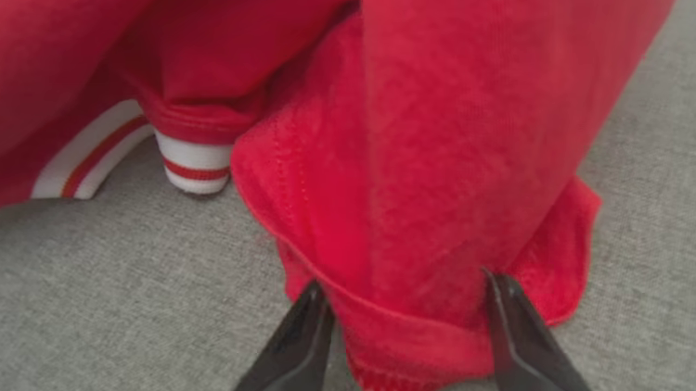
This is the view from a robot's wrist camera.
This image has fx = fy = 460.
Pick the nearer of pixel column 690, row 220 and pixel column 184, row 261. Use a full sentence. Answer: In this photo, of pixel column 690, row 220 and pixel column 184, row 261, the one closer to the camera is pixel column 690, row 220.
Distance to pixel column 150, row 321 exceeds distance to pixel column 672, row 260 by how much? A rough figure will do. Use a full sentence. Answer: Pixel column 150, row 321 is more remote from the camera than pixel column 672, row 260 by 32 millimetres.
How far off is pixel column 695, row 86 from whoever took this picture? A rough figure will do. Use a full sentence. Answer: Pixel column 695, row 86 appears at a camera distance of 135 millimetres.
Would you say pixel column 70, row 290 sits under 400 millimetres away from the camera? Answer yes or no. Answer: Yes
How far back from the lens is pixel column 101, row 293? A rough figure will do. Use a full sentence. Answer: Measured from the camera, pixel column 101, row 293 is 143 millimetres away.
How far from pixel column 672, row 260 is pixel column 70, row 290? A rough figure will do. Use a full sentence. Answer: Taking depth into account, pixel column 70, row 290 and pixel column 672, row 260 are 169 millimetres apart.
